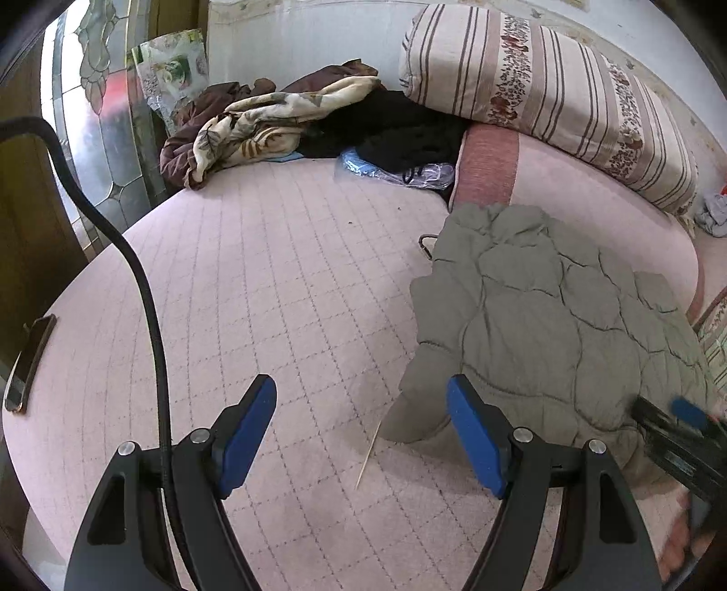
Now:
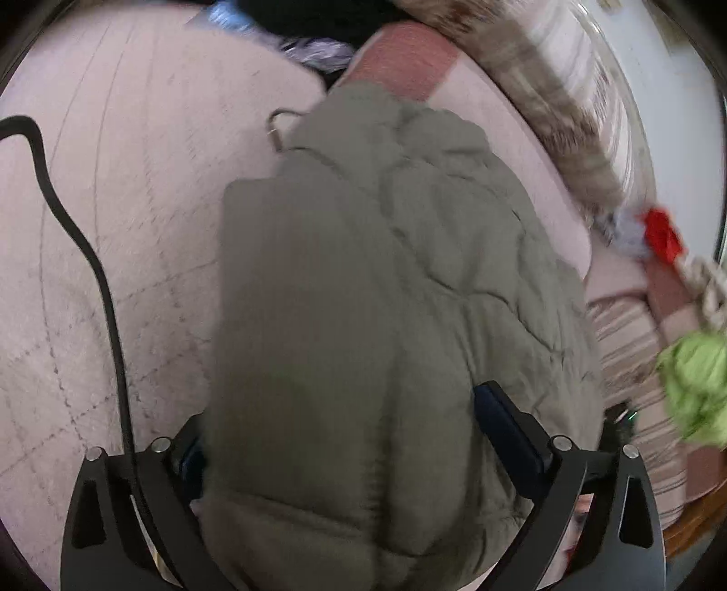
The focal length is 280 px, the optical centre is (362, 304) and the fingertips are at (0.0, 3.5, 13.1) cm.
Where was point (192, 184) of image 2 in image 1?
[391, 284]
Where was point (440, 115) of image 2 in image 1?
[509, 212]
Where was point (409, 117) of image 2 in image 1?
[493, 218]
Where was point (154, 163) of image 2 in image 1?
[366, 275]
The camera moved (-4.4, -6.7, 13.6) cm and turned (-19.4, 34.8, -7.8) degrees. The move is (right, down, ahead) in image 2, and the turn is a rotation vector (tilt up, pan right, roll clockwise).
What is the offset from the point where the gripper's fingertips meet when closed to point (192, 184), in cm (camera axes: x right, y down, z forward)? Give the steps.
Same point in image 1: (391, 284)
Lens distortion: too large to triangulate
Depth by eye ≈ 13.2 cm
Right of the camera ≈ -10.0 cm
Down from the camera ≈ -7.1 cm
From the fingertips = (right, down, depth) - fingertips = (-10.0, -7.1, 13.2) - (0.0, 3.5, 13.1) = (-10.0, -10.6, 0.1) cm
If I closed now, would that point be between the fingertips? no
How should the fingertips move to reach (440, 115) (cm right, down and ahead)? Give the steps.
Same point in image 1: (509, 212)
Lens distortion: too large to triangulate
Depth by eye ≈ 16.4 cm
Right of the camera ≈ 5.7 cm
Down from the camera ≈ -13.7 cm
From the fingertips = (right, down, depth) - fingertips = (5.7, -13.7, 16.4) - (0.0, 3.5, 13.1) = (5.7, -17.2, 3.3) cm
If I closed now, would that point be between the fingertips? no
